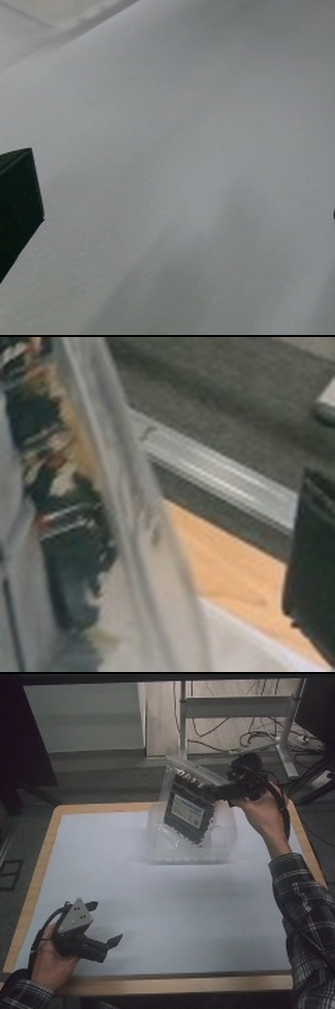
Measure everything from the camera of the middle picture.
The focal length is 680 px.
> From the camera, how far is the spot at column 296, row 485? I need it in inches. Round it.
53 in.
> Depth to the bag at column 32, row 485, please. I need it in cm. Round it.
17 cm.
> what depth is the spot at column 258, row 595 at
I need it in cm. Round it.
41 cm.
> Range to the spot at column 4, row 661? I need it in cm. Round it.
18 cm.
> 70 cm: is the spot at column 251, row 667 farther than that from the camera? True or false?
False.
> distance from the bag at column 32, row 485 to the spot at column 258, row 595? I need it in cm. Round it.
26 cm.
